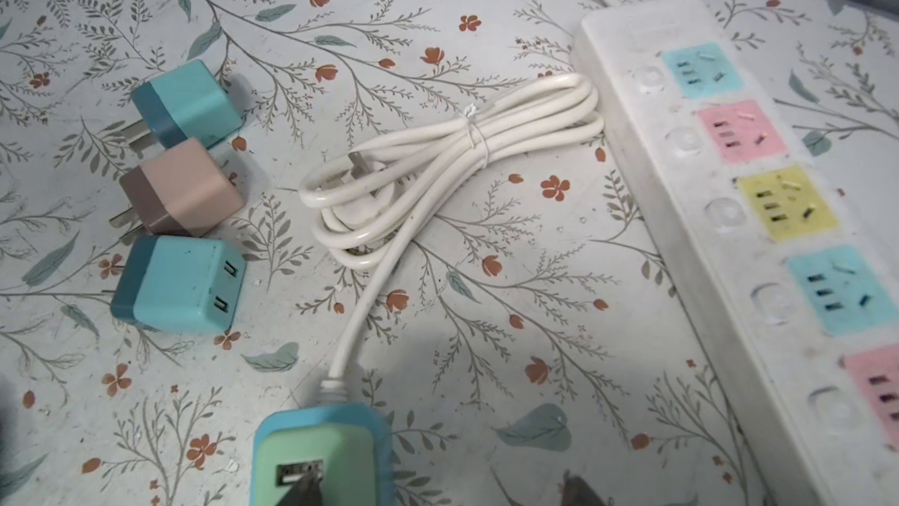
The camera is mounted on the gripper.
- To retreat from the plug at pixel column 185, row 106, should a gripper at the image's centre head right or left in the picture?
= right
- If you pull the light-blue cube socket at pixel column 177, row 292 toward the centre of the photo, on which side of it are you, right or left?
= right
